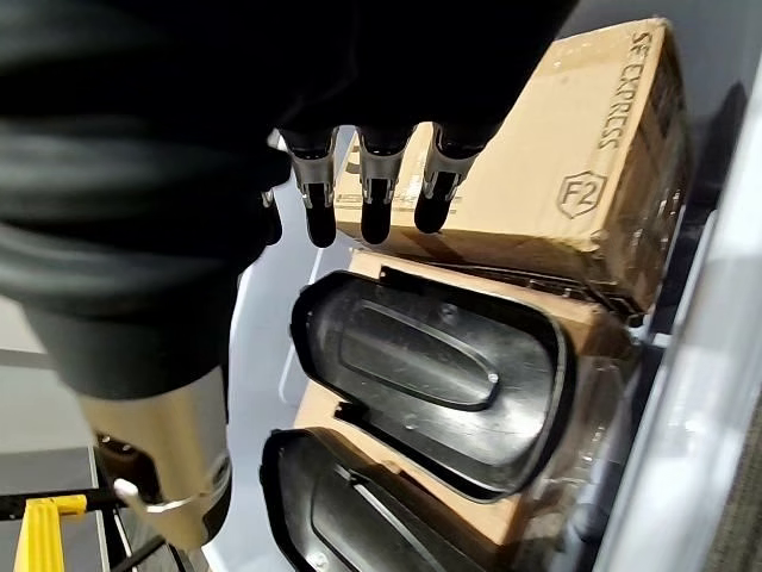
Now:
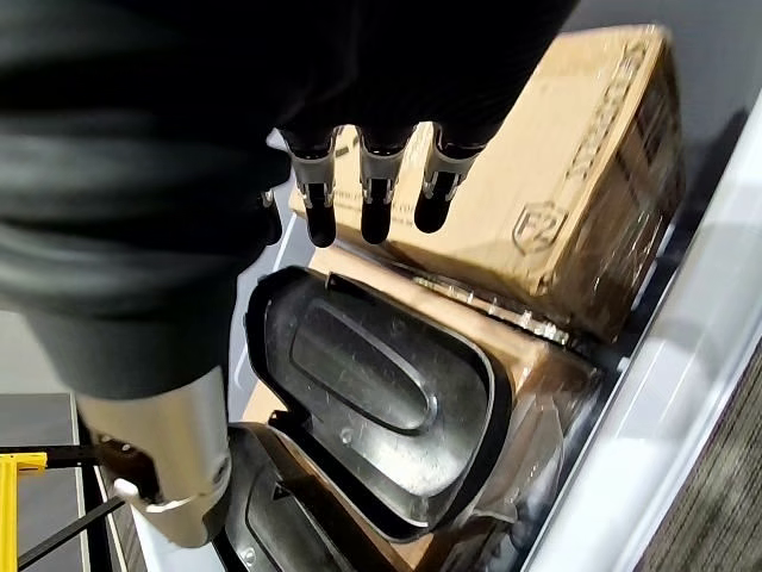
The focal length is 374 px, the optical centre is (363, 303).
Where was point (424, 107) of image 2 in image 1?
on the gripper
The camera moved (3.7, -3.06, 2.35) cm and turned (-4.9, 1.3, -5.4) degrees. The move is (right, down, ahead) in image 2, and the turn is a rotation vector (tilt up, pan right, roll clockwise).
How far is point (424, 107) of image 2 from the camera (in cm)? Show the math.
Match in image 1: it moves with the camera, so can't triangulate
Estimated depth ≈ 7.0 cm
